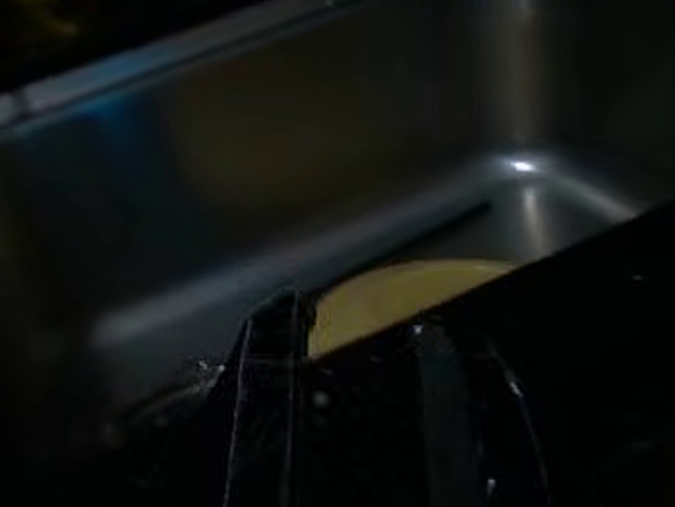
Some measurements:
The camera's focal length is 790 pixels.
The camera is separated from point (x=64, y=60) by 518 millimetres.
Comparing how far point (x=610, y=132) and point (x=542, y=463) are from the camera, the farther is point (x=610, y=132).
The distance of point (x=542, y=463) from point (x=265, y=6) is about 508 millimetres.
